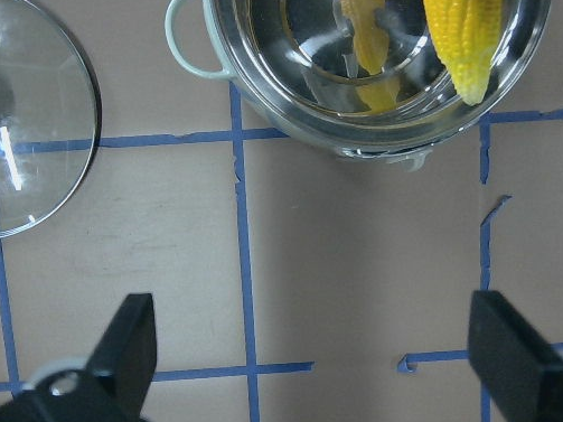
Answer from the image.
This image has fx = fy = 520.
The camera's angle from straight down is 11°.
